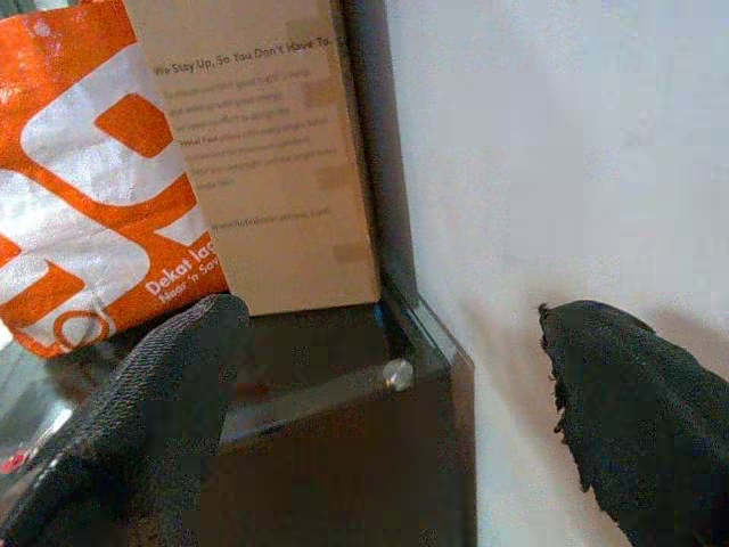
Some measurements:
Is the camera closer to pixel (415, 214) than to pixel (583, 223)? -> Nope
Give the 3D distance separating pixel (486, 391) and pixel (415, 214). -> 7.5 in
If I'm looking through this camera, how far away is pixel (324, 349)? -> 18.8 in
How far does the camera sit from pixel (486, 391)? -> 17.0 in
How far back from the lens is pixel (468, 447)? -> 20.2 in
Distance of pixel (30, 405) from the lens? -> 19.1 in
